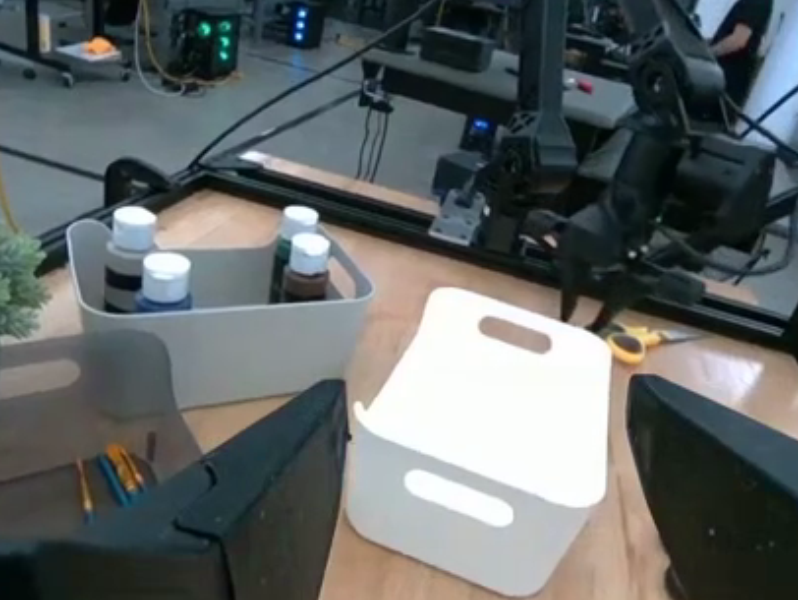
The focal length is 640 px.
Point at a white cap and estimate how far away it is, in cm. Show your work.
Pixel: (168, 268)
Opposite edges: (166, 252), (166, 301)
Apparent size = 301 - 252 = 49 px
Real size ~ 3.0 cm
Depth = focal length * real size / apparent size = 640 * 3.0 / 49 = 39.2 cm
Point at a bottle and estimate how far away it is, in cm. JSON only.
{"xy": [118, 276], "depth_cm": 43.4}
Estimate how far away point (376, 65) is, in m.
1.12
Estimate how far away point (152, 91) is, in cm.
406.5
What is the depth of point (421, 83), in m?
1.09
